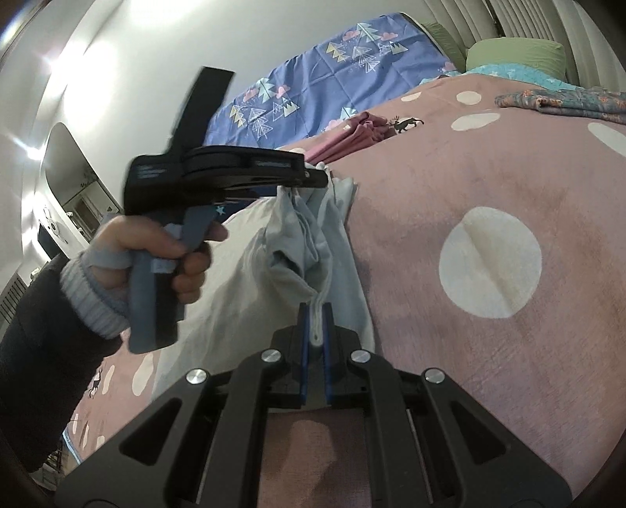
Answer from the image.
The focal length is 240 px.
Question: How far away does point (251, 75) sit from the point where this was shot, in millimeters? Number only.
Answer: 1038

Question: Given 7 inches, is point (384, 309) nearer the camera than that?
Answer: Yes

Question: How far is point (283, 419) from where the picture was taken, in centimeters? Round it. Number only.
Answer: 12

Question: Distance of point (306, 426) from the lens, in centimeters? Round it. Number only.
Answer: 11

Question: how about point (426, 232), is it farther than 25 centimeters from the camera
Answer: No

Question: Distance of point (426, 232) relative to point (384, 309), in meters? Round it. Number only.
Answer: 0.06

